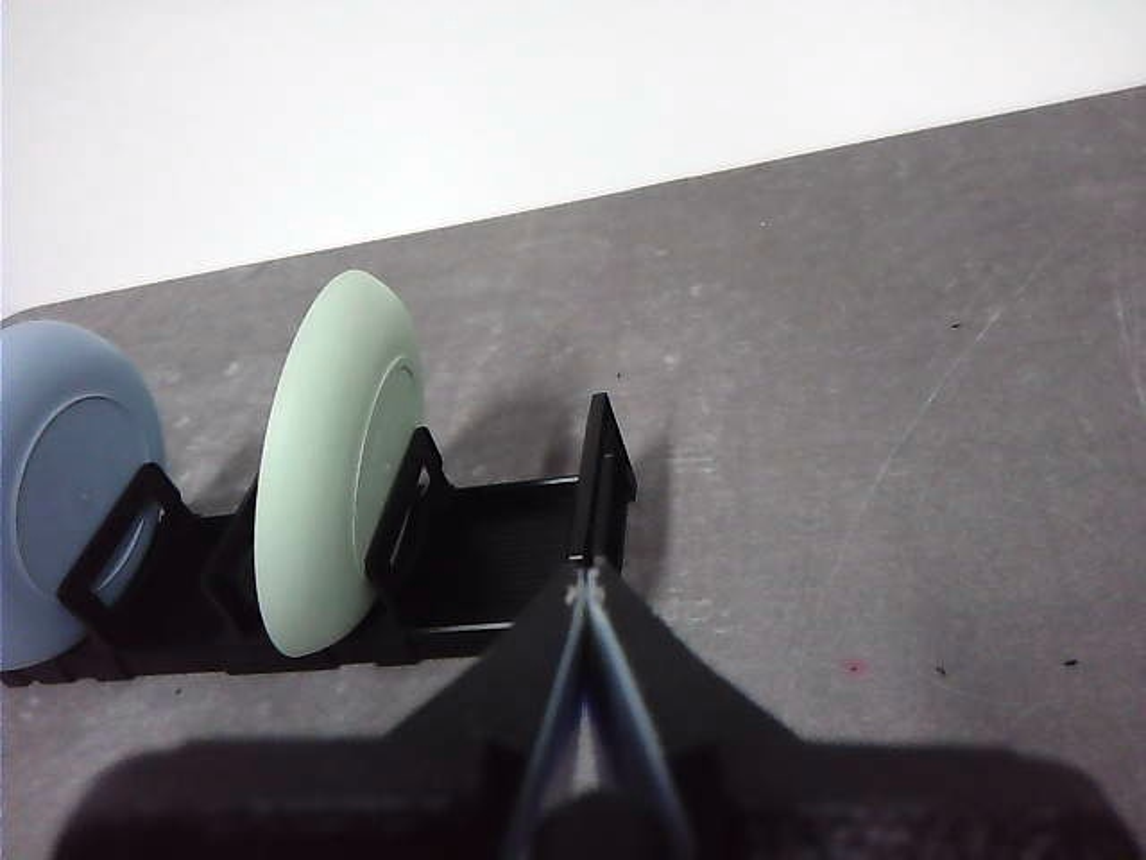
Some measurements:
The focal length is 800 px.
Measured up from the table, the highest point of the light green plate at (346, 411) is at 190 mm.
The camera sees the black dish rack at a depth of 480 mm.
